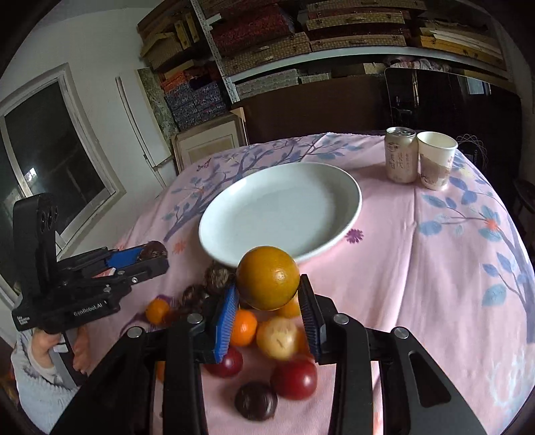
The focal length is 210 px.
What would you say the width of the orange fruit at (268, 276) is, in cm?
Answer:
The orange fruit at (268, 276): about 3.6 centimetres.
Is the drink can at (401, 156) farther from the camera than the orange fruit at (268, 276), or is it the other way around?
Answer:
That's the drink can.
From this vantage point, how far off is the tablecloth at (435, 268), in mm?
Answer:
The depth is 175 millimetres.
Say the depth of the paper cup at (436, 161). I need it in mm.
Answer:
The paper cup at (436, 161) sits about 224 millimetres away.
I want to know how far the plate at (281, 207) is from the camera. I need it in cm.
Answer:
I'd estimate 34.4 centimetres.
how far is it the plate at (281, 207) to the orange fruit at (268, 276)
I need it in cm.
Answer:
approx 24.7 centimetres
